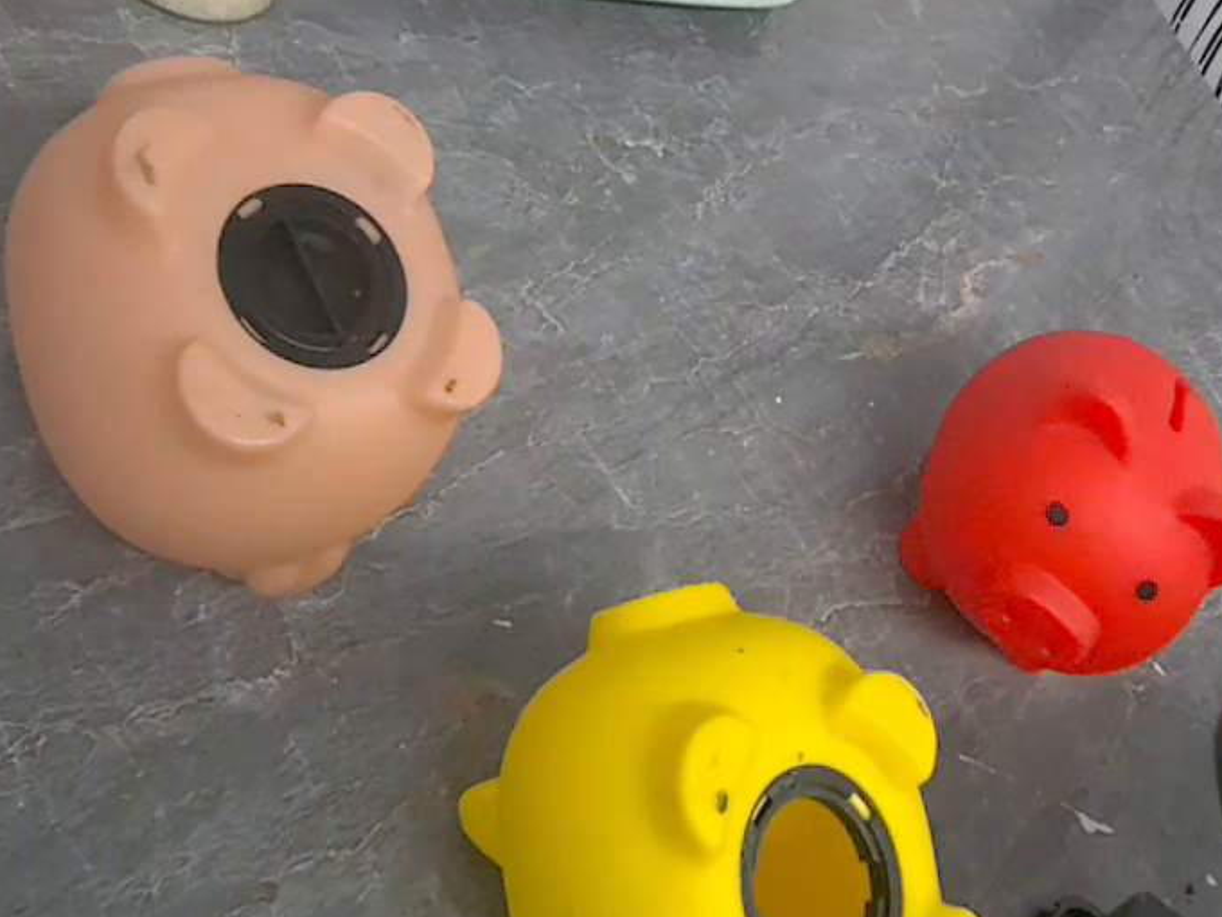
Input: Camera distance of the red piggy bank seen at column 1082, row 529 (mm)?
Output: The depth is 385 millimeters.
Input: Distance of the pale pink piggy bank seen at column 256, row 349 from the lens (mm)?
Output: Estimated at 263 millimeters.
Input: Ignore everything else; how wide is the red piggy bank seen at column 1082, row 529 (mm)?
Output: About 107 millimeters, judging by the image.
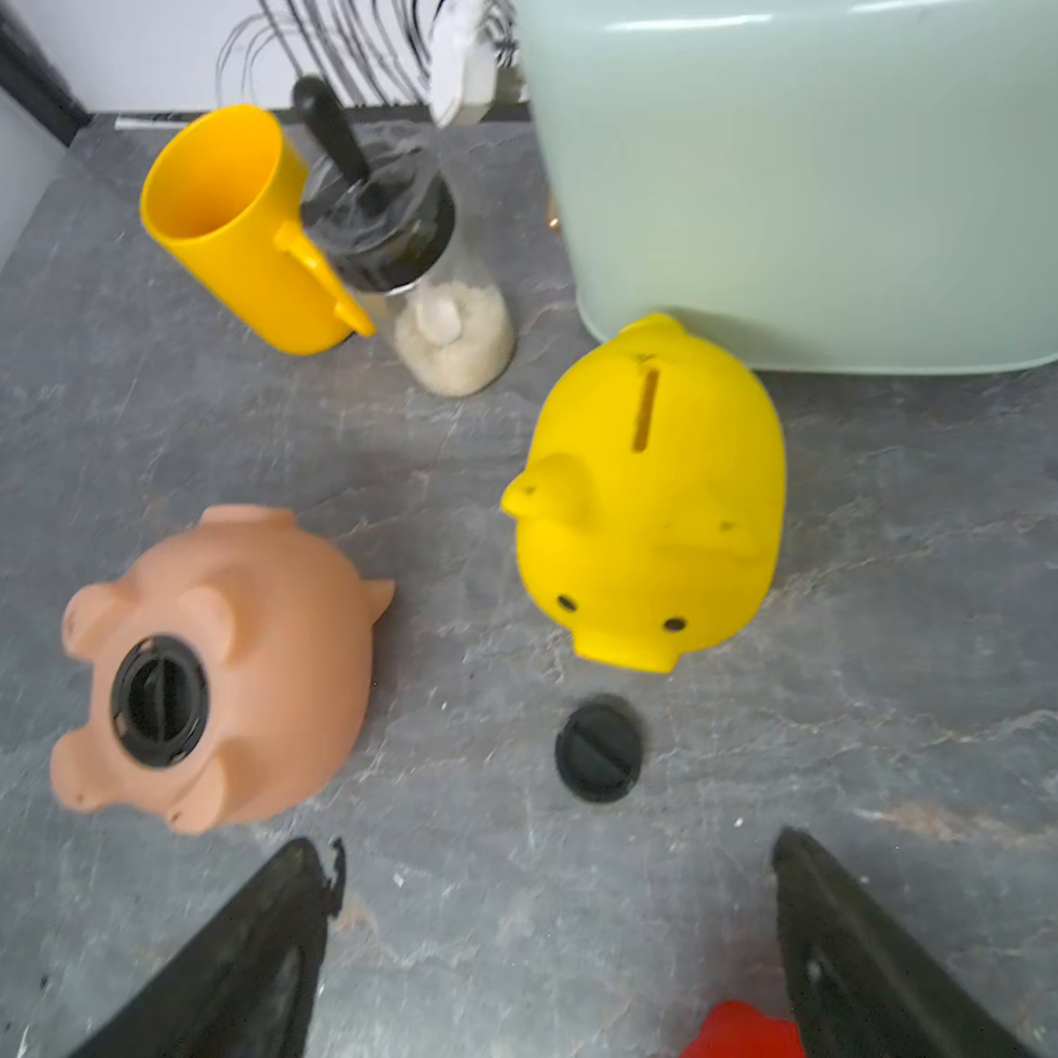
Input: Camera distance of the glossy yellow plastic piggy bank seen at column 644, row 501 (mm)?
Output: The depth is 178 millimeters.
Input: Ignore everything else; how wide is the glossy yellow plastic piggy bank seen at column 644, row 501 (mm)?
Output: About 102 millimeters, judging by the image.
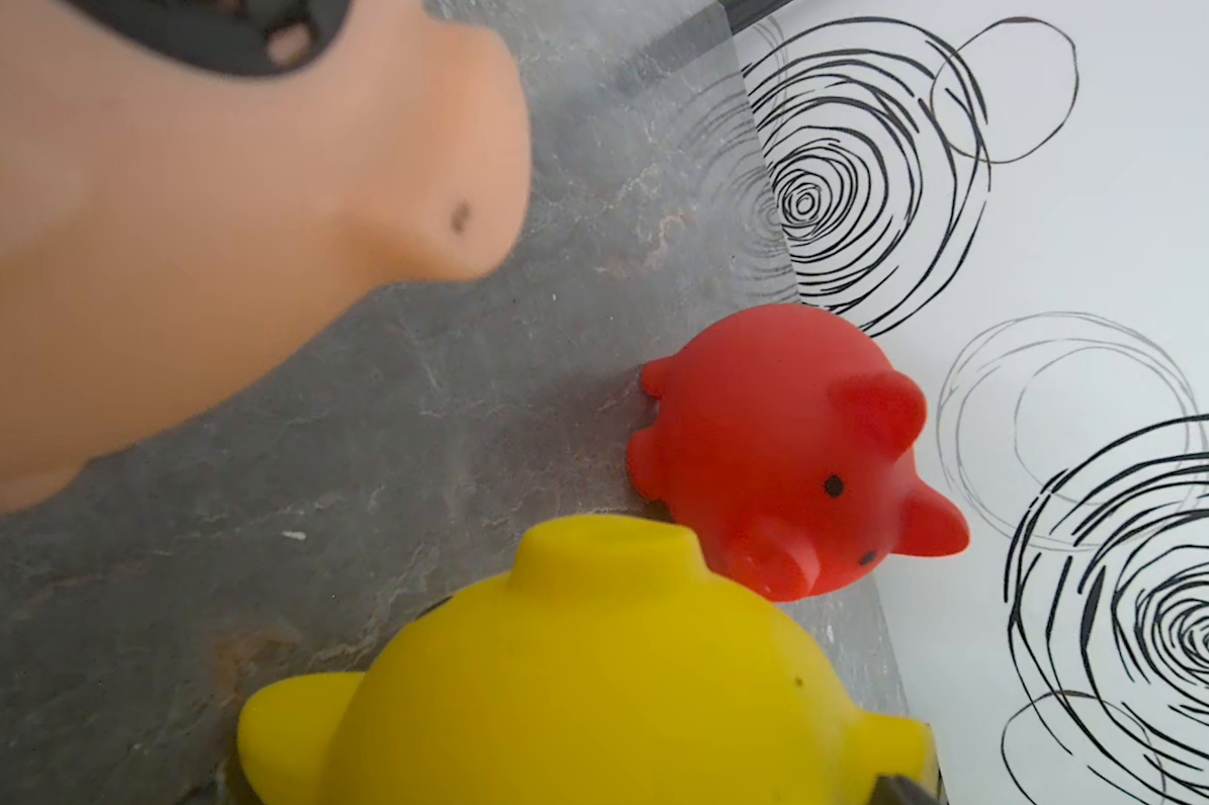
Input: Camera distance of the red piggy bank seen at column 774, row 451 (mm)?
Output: The depth is 242 millimeters.
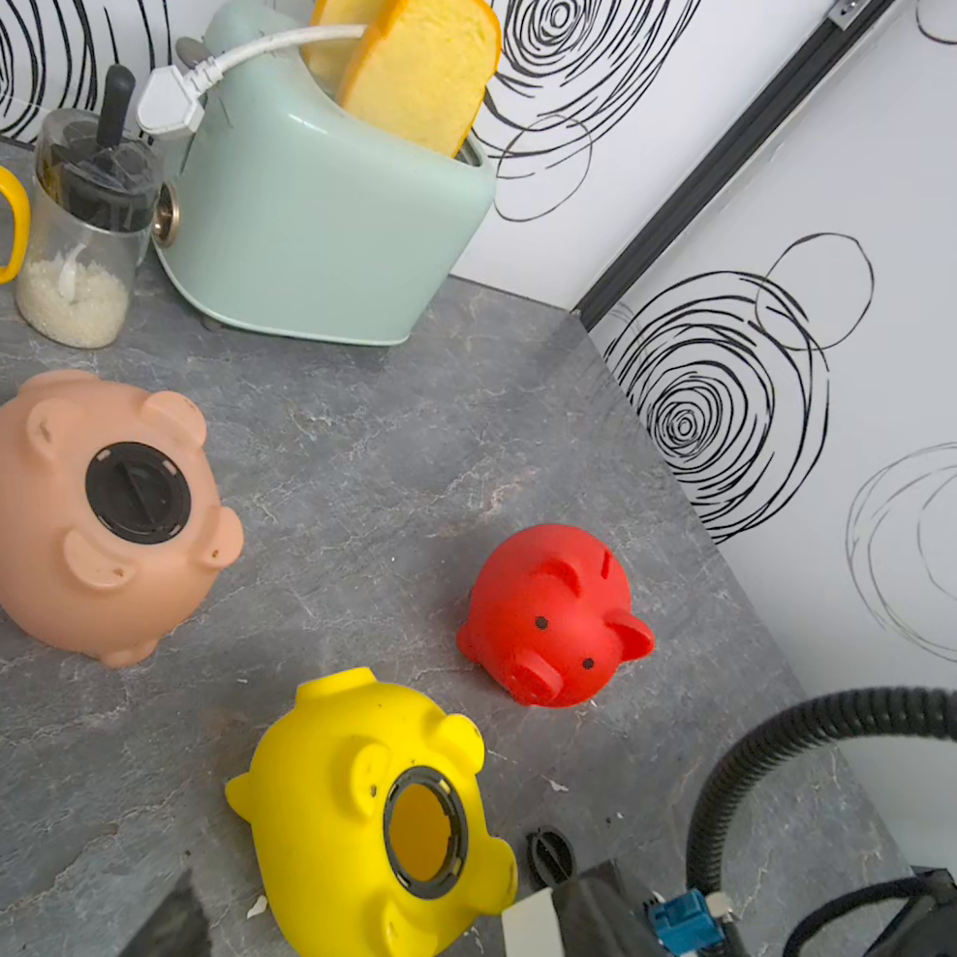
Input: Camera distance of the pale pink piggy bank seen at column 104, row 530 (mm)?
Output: The depth is 256 millimeters.
